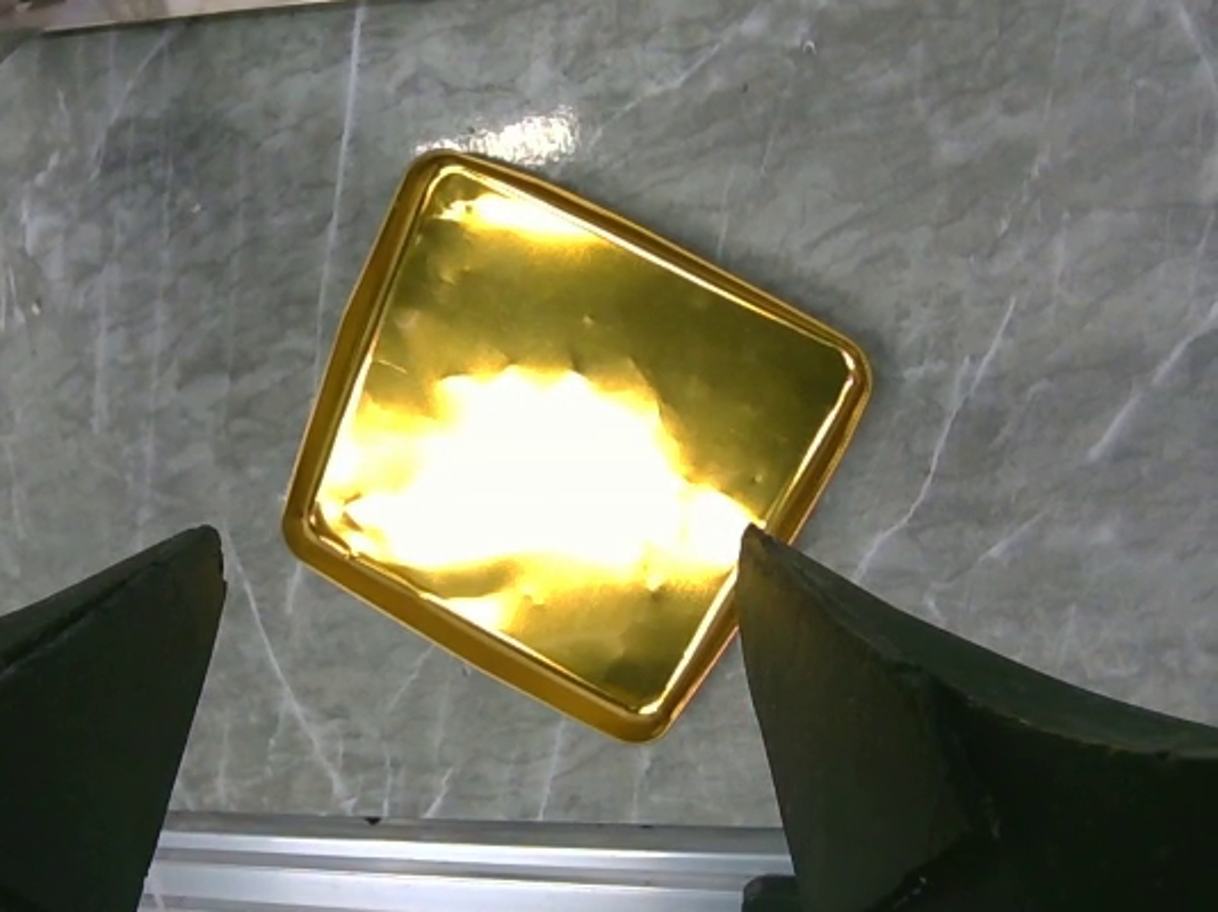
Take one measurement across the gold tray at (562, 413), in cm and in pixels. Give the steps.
Physical size ≈ 17.9 cm
Opposite edges: (455, 651), (661, 239)
Size in pixels = √((661 - 455)² + (651 - 239)²) = 461 px
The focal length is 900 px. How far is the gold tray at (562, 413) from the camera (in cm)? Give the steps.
Distance = focal length × physical size / size in pixels = 900 × 17.9 / 461 = 34.9 cm
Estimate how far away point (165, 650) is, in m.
0.12
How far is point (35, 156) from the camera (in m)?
0.37
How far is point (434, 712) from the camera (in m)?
0.39
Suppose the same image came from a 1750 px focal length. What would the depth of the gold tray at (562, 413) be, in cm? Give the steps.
Distance = focal length × physical size / size in pixels = 1750 × 17.9 / 461 = 68.0 cm
